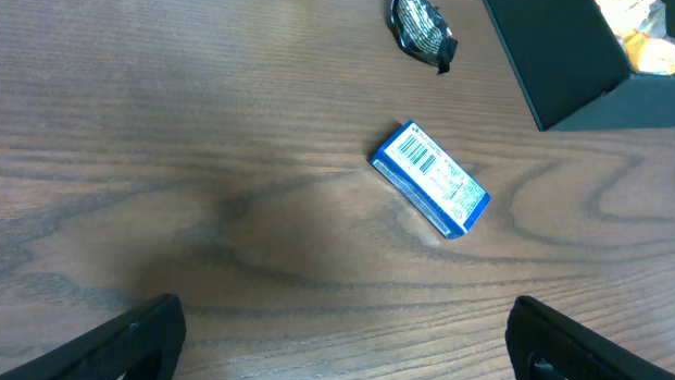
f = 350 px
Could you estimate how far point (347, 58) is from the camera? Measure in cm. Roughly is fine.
Estimated at 27 cm.
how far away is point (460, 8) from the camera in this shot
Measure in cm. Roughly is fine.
34 cm, roughly.
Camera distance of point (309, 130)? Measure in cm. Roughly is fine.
24 cm or so.
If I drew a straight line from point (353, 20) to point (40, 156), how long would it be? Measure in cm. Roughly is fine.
Close to 23 cm.
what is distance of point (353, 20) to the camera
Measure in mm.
Point (353, 20) sits about 287 mm away.
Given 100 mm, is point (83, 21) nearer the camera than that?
No.
